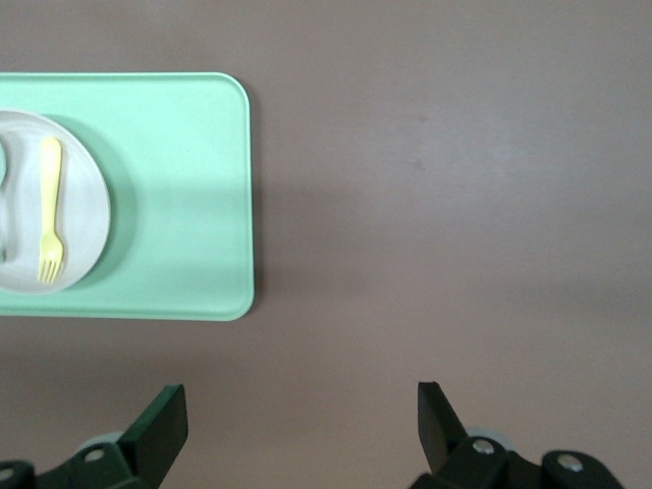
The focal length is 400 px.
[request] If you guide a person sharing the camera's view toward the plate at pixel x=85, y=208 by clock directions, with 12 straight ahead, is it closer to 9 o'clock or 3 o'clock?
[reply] 9 o'clock
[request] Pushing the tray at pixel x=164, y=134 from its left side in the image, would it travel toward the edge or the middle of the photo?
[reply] the middle
